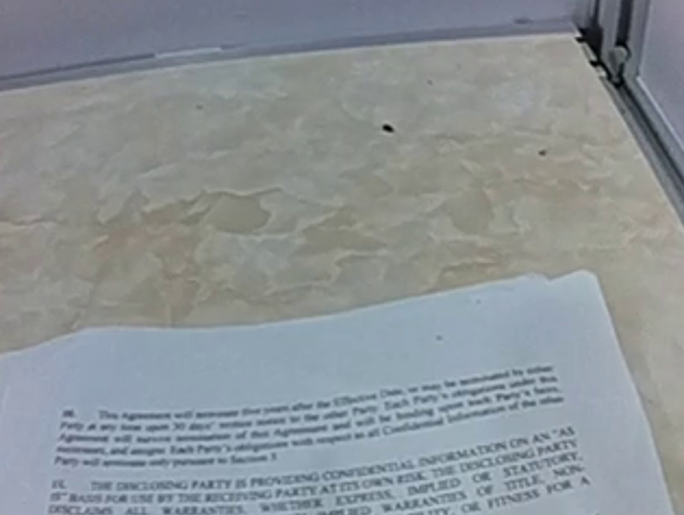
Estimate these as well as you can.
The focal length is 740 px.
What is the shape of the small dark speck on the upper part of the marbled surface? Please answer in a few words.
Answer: Small and roughly oval
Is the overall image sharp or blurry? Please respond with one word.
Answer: Blurry
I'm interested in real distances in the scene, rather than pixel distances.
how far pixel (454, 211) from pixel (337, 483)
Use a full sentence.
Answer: The distance of pixel (454, 211) from pixel (337, 483) is about 13.1 cm.
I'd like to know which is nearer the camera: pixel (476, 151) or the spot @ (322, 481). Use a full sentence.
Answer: The nearer to the camera, of pixel (476, 151) and the spot @ (322, 481), is the spot @ (322, 481).
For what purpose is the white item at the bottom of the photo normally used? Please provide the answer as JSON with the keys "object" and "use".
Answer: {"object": "printed paper document", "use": "recording the written terms of an agreement"}
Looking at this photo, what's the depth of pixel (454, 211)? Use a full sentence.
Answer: The distance from the camera to pixel (454, 211) is 30.3 cm.
